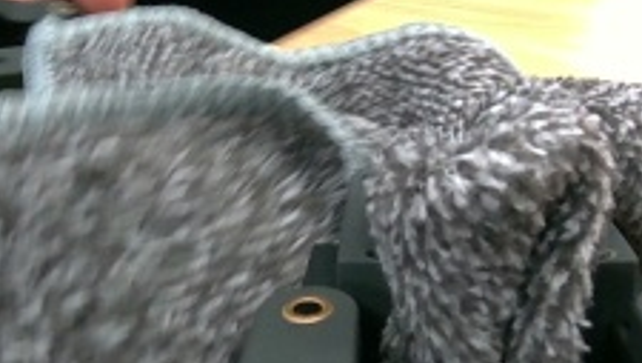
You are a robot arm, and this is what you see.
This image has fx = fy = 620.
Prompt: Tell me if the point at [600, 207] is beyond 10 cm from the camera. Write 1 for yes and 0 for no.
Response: 0

